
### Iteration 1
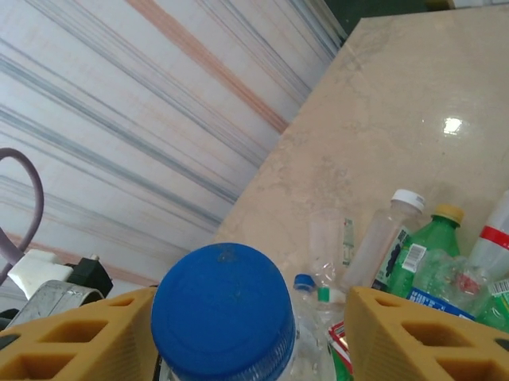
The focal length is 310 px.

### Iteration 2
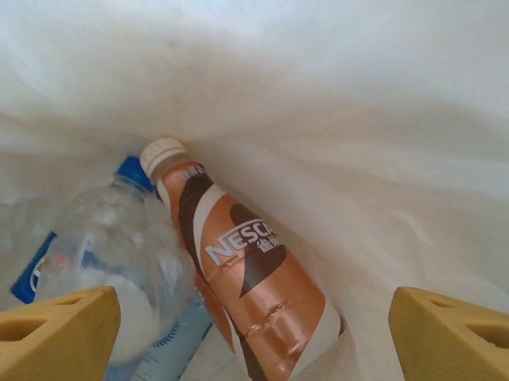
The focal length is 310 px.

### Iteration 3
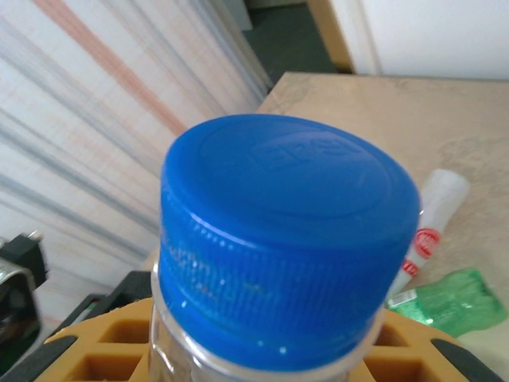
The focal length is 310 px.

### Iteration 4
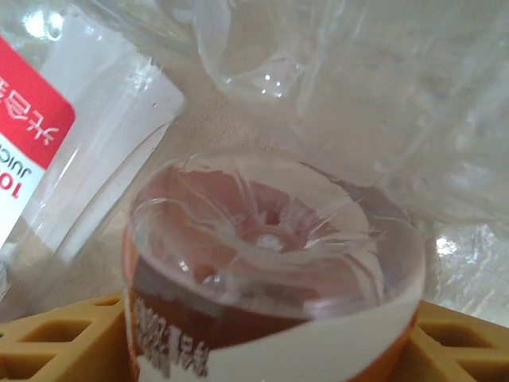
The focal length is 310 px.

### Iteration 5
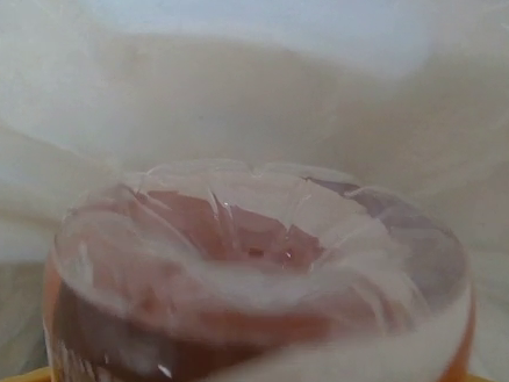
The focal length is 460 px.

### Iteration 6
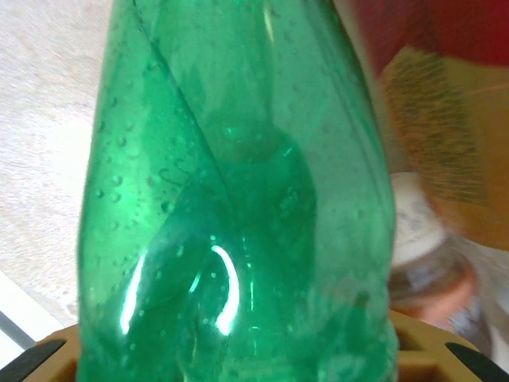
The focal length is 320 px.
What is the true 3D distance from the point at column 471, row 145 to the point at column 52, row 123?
11.7 cm
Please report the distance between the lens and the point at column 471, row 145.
5.8 cm
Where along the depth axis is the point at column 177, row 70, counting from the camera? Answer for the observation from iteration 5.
13.8 cm
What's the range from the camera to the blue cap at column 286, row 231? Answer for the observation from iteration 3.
4.7 cm
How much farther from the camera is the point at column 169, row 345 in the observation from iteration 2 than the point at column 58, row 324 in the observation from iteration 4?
12.8 cm
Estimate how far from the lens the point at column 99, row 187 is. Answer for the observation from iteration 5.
18.8 cm
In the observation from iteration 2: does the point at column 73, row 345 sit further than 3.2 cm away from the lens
Yes
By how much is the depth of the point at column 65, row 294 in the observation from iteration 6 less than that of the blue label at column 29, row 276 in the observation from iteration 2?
6.5 cm
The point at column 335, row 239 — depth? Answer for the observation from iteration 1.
44.1 cm
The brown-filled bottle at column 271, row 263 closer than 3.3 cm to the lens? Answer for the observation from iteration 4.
No
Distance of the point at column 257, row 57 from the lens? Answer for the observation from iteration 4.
9.3 cm
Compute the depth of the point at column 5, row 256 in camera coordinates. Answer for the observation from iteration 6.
11.7 cm
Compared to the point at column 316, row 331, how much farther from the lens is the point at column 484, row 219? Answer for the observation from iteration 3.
35.8 cm
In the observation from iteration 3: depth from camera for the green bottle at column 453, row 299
33.1 cm
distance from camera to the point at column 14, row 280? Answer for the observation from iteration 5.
21.3 cm
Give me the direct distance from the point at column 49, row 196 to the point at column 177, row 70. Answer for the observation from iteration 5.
8.2 cm
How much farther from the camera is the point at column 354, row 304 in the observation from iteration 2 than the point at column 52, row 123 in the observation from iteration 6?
5.0 cm
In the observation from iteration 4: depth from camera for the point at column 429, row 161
8.8 cm
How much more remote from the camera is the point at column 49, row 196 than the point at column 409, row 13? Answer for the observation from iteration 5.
8.4 cm
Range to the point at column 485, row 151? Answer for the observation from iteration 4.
8.3 cm
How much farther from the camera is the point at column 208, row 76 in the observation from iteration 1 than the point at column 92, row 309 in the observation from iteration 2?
59.0 cm
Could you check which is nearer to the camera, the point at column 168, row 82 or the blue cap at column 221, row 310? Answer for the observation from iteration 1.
The blue cap at column 221, row 310
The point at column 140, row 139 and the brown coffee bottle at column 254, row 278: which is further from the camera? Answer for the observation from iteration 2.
The point at column 140, row 139
